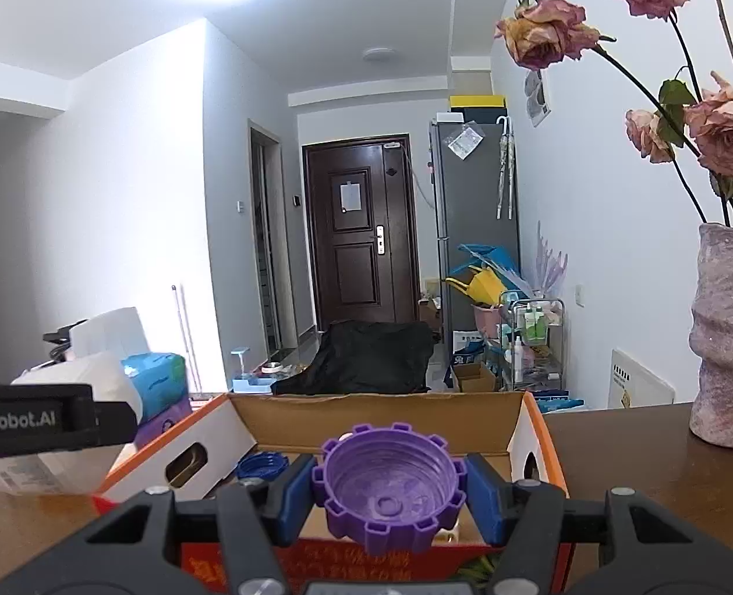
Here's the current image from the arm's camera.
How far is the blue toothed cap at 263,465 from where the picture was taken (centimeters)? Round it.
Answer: I'd estimate 39 cm.
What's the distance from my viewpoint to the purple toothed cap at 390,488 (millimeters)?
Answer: Around 127 mm.
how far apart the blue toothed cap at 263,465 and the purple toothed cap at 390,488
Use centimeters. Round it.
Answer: approx 30 cm
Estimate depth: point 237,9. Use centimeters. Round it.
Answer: About 244 cm.
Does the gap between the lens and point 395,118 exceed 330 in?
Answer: no
